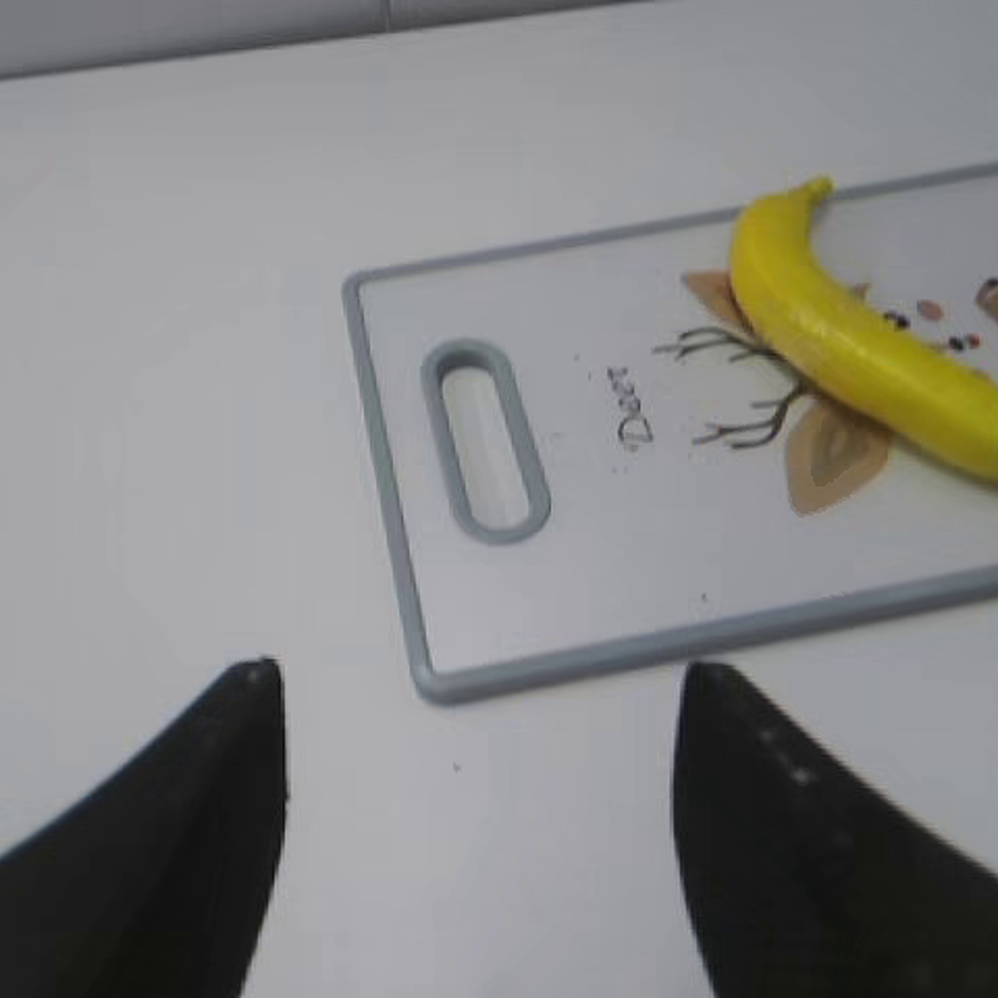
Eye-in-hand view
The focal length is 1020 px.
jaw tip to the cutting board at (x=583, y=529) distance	290 mm.
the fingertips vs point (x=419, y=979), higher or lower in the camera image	Higher.
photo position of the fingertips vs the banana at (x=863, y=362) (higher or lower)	Lower.
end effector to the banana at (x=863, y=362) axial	292 mm.
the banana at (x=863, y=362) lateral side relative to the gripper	Right.
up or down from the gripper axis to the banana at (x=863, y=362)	Down.
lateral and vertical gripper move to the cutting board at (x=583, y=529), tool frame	44 mm right, 93 mm down.
